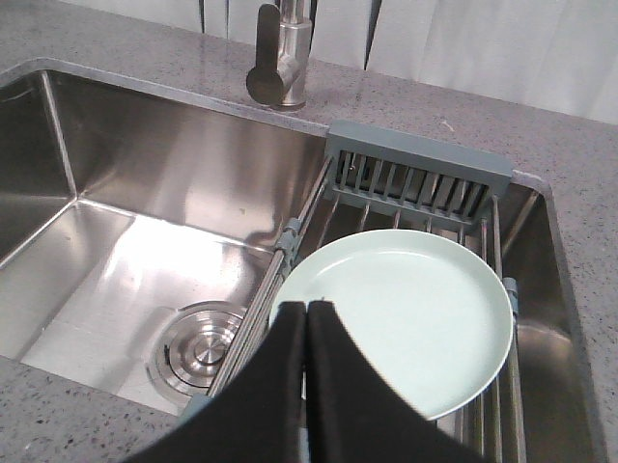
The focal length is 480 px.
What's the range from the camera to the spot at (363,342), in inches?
approximately 14.8 inches
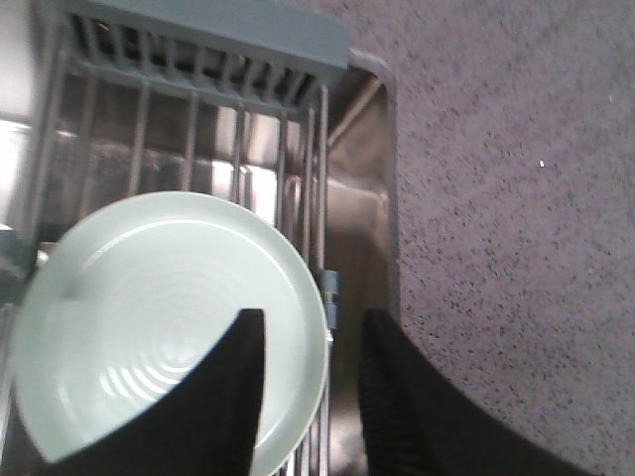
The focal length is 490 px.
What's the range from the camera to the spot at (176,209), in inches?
approximately 12.0 inches
